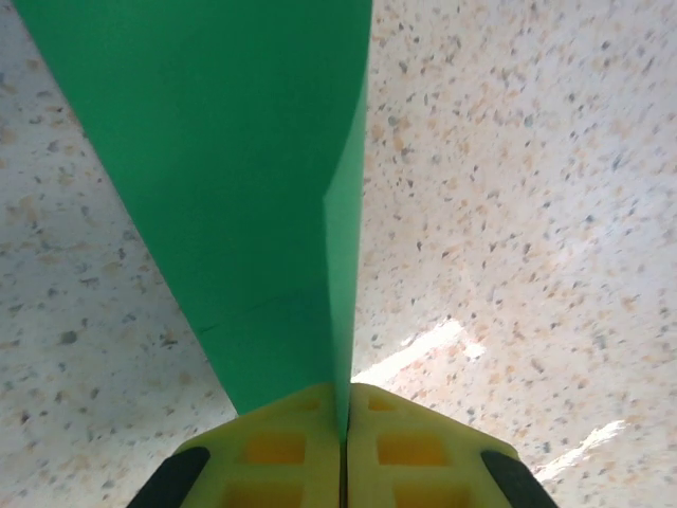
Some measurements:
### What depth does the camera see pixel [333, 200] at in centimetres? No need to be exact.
12 cm

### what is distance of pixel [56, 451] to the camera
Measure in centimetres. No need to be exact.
11 cm

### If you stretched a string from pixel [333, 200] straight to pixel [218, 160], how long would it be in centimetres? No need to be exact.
3 cm

